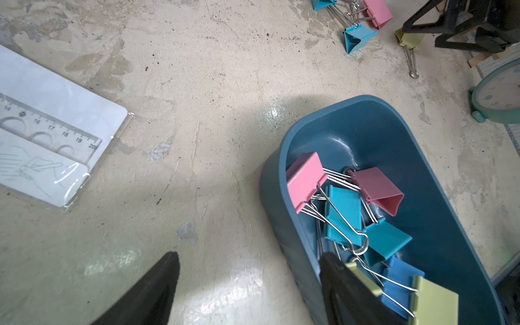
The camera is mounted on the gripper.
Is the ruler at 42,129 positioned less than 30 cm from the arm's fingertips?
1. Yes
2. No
1. Yes
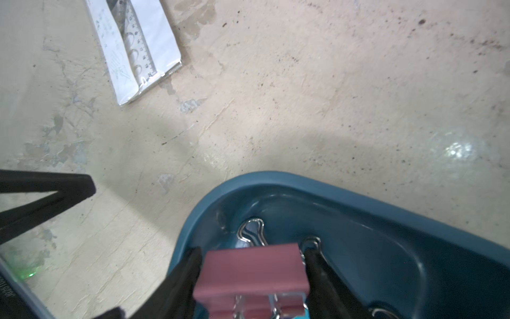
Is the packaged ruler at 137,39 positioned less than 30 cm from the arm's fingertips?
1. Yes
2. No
1. Yes
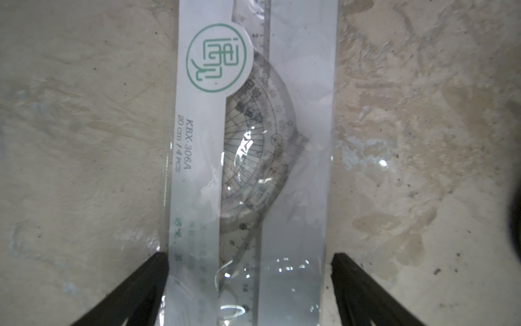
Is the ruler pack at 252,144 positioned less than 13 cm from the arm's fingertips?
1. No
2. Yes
2. Yes
